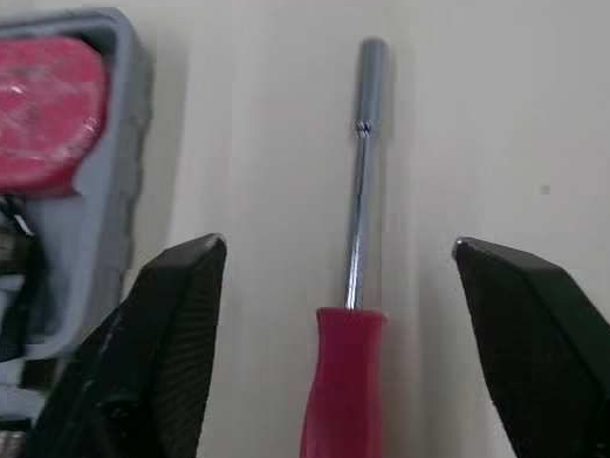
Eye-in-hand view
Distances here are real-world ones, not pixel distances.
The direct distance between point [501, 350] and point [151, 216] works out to 11.9 cm.
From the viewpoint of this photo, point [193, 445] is 7.6 cm away.
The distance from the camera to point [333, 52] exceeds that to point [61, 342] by 2.8 cm.
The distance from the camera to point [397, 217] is 14.0 cm.
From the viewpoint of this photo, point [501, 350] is 8.2 cm away.
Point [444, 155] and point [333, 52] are 5.4 cm apart.
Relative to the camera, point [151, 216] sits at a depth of 15.7 cm.
